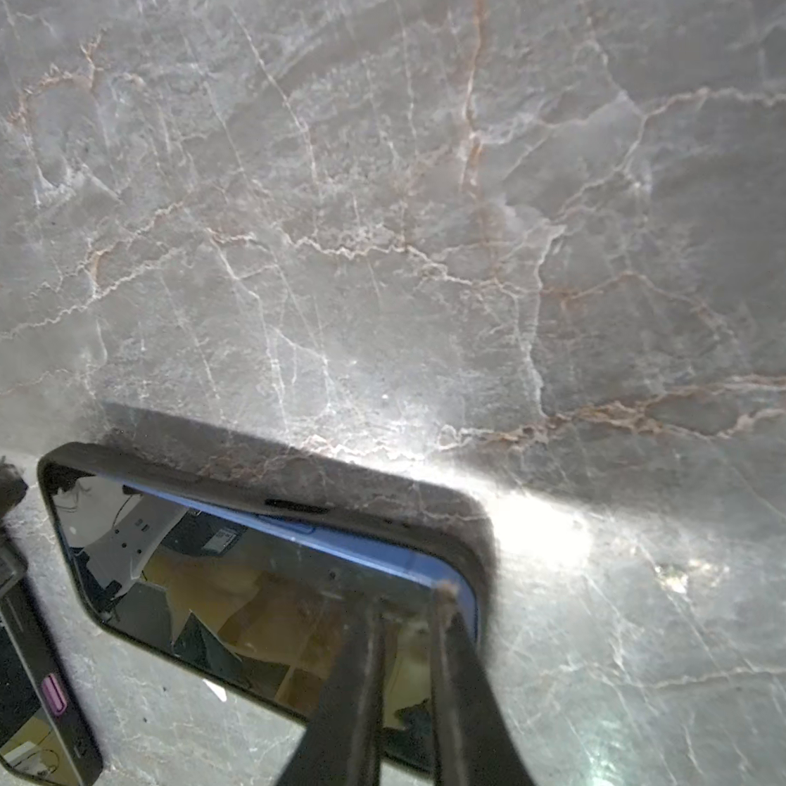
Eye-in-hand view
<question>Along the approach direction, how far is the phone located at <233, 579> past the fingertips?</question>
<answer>3.7 cm.</answer>
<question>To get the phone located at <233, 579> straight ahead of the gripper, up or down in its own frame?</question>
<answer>Move down.</answer>
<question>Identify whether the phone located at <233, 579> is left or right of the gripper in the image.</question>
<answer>Left, I think.</answer>
